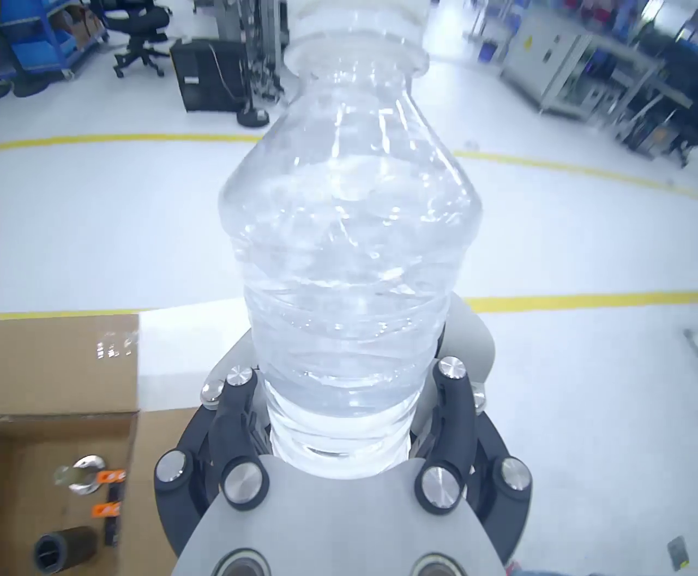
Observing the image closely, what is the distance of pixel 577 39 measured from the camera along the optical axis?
2416 millimetres

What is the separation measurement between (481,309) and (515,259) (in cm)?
51.9

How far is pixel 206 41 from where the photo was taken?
1777 millimetres

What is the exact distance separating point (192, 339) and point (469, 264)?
152.8cm

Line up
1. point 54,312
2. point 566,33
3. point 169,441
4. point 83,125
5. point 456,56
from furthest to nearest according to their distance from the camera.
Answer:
point 456,56 > point 566,33 > point 83,125 > point 54,312 > point 169,441

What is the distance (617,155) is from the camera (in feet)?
9.170

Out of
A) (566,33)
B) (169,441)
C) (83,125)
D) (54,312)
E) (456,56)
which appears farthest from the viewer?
(456,56)

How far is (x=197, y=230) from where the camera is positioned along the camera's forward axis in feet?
4.719

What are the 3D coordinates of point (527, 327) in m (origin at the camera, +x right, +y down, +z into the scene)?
(0.992, 0.187, 1.405)

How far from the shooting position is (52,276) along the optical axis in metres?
1.182

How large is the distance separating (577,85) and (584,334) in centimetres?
368.3

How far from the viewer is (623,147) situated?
2964mm

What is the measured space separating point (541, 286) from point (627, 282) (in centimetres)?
77.2

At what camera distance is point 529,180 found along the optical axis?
217.8 centimetres

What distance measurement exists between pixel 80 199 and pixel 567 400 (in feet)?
9.196

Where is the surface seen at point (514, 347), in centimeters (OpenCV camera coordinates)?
(86.9, 28.2, 133.0)

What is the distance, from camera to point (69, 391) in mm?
288

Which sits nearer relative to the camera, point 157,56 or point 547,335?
point 547,335

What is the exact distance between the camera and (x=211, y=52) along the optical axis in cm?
175.5

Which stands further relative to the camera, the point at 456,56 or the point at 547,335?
the point at 456,56

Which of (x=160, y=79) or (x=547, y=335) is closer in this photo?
(x=547, y=335)

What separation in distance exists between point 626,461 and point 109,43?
559.8 centimetres

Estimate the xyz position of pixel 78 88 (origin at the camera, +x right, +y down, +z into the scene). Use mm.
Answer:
(-2346, -1832, 2085)
